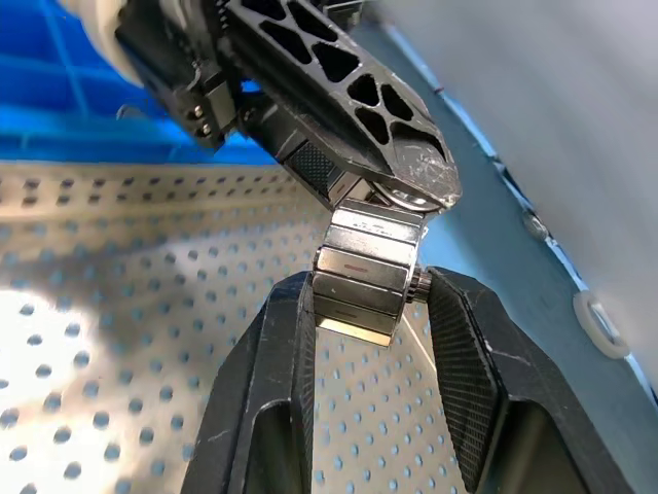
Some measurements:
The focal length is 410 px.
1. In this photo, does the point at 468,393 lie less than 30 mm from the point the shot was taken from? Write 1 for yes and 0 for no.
0
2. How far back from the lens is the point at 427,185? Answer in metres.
0.104
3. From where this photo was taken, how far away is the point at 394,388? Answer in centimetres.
28.9
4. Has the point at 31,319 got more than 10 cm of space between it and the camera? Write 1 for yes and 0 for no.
1
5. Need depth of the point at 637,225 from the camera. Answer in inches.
19.0
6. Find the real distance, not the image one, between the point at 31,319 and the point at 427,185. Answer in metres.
0.190
